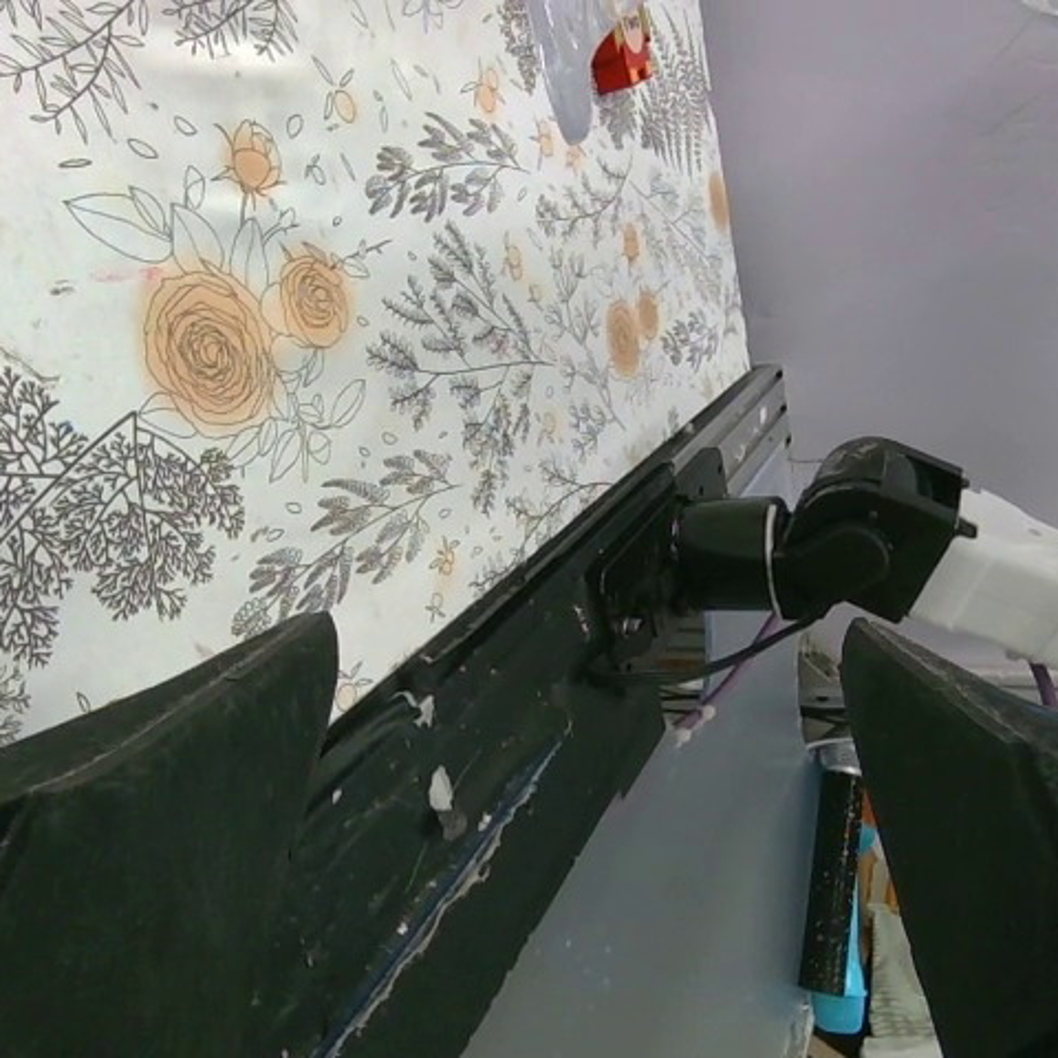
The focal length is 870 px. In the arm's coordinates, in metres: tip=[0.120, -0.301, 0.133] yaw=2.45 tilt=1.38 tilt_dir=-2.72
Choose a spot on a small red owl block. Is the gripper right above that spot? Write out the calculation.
Small red owl block: pixel (622, 65)
Where the gripper would land: (136, 655)
Offset right in the picture ≈ 0.199 m
Offset up in the picture ≈ 0.297 m
Picture right, in the arm's axes = (cos(yaw), sin(yaw)) = (cos(2.45), sin(2.45)) = (-0.770, 0.638)
Picture up, in the arm's axes = (-sin(yaw), cos(yaw)) = (-0.638, -0.770)
Move = offset right × picture right + offset up × picture up = 0.199 × (-0.770, 0.638) + 0.297 × (-0.638, -0.770) = (-0.343, -0.102) m
New position = tip + move = (0.120, -0.301) + (-0.343, -0.102) = (-0.223, -0.403) m
Length of the move = √((-0.343)² + (-0.102)²) = 0.358 m
Lined up (within 0.02 m)? 0.358 ≥ 0.02, so no
